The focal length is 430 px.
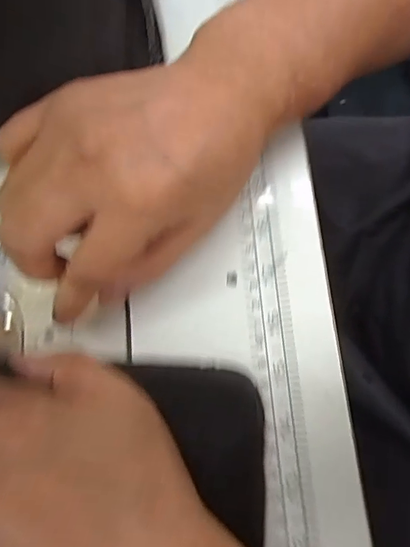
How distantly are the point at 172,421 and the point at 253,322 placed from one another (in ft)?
0.194

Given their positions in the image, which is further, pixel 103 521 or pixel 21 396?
pixel 21 396

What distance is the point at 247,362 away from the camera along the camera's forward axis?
0.226 metres

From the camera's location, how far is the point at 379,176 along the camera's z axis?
371 mm

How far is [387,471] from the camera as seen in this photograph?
0.320 m

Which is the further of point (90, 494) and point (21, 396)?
point (21, 396)

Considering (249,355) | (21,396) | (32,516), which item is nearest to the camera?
(32,516)

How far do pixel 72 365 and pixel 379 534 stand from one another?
0.231 metres

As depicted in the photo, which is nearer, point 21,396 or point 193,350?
point 21,396

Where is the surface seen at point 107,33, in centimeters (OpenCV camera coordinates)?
(-5.0, -12.7, 21.8)

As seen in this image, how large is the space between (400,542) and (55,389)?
24.5 cm

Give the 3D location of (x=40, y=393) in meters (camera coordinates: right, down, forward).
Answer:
(-0.065, 0.047, 0.205)

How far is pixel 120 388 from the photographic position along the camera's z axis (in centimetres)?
22.0

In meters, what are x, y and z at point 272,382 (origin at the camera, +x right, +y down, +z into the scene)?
(0.037, 0.052, 0.224)

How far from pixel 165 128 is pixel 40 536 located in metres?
0.152

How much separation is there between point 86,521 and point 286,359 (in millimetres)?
104

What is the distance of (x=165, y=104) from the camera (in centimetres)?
18.0

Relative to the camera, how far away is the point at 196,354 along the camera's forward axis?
0.751ft

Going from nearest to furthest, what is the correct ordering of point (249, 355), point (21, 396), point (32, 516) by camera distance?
point (32, 516)
point (21, 396)
point (249, 355)

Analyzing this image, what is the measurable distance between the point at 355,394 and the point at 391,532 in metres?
0.089

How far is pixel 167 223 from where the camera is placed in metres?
0.176

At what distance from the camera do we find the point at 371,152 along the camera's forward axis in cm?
38.6

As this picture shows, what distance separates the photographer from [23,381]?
0.700 ft
